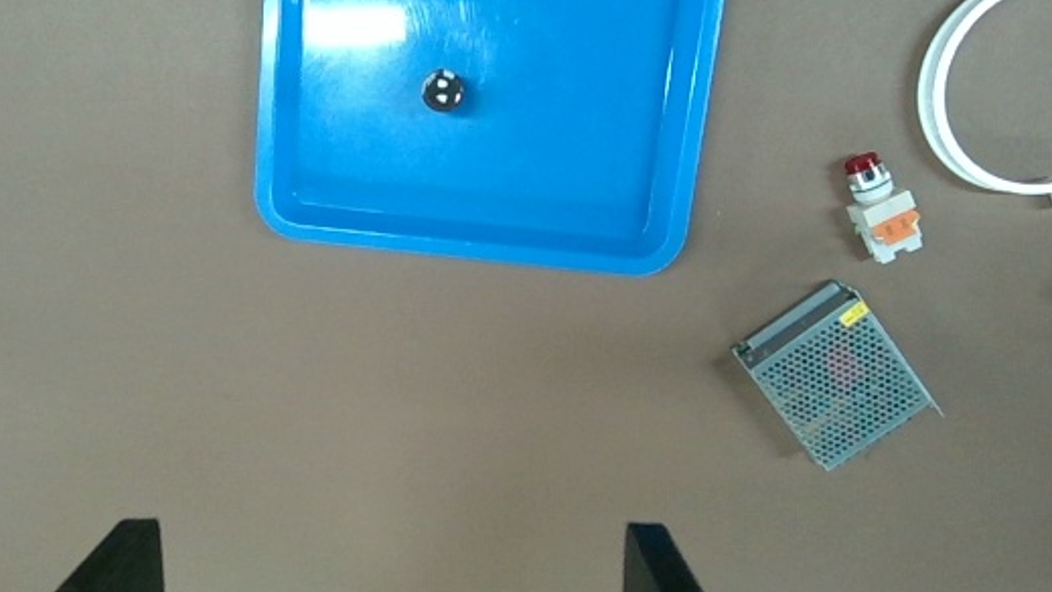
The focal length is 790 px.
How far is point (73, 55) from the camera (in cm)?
62.1
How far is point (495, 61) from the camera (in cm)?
60.7
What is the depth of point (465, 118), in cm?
61.7
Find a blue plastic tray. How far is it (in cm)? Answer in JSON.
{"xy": [700, 80], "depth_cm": 57.8}
